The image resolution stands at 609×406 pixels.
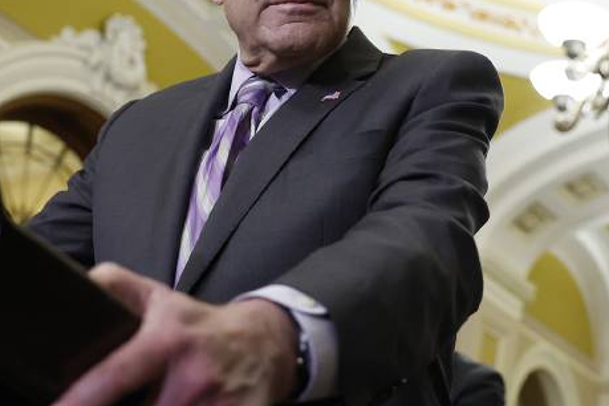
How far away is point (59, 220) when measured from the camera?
5.27 ft

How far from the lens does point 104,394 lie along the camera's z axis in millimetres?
676

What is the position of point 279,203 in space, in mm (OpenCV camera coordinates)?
(-28, 1, 1300)

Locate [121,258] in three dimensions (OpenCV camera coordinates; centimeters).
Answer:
(-22, 6, 140)

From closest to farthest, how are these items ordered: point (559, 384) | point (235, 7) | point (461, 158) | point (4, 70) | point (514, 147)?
point (461, 158) → point (235, 7) → point (4, 70) → point (514, 147) → point (559, 384)

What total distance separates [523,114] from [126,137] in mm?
7004

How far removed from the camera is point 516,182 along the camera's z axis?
28.2 feet

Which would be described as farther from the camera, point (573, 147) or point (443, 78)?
point (573, 147)

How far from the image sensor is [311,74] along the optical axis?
1508mm

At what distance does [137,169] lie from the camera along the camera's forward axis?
151cm

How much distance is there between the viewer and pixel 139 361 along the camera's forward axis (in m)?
0.69

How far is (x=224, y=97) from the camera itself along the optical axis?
1.61 m

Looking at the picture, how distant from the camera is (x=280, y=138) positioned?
1.37 m

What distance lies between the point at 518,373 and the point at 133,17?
510cm

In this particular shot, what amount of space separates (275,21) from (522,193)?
7312mm

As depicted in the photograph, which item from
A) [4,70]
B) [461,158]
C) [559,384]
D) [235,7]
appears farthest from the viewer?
[559,384]

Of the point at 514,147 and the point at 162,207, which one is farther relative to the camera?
the point at 514,147

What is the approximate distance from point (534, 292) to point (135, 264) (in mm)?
8509

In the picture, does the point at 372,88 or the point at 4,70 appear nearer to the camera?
the point at 372,88

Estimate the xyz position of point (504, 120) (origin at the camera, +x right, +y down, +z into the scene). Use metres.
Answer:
(1.43, -0.59, 8.36)

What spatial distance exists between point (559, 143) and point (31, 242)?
7.96 m

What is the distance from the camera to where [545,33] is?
5.58 meters

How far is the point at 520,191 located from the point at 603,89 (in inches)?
114
